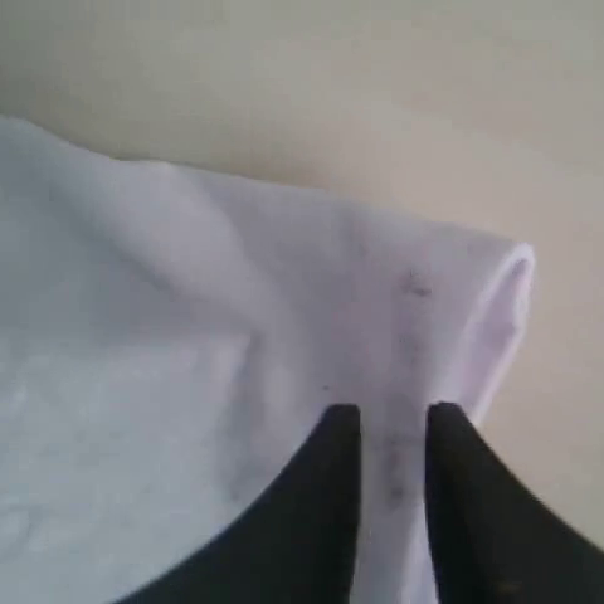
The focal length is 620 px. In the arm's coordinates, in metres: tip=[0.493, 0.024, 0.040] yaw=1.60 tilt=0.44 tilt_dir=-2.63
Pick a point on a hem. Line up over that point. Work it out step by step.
Hem: at (515, 267)
Where the gripper would land: (435, 400)
Offset right in the picture ≈ 0.022 m
Offset up in the picture ≈ 0.038 m
Picture right, in the arm's axes = (cos(yaw), sin(yaw)) = (cos(1.60), sin(1.60)) = (-0.029, 1.000)
Picture up, in the arm's axes = (-sin(yaw), cos(yaw)) = (-1.000, -0.029)
Move = offset right × picture right + offset up × picture up = 0.022 × (-0.029, 1.000) + 0.038 × (-1.000, -0.029) = (-0.039, 0.021) m
Goal = tip + move = (0.493, 0.024) + (-0.039, 0.021) = (0.454, 0.045) m
Distance to move = √((-0.039)² + 0.021²) = 0.044 m
Lined up before moving (within 0.02 m)? 0.044 ≥ 0.02, so no
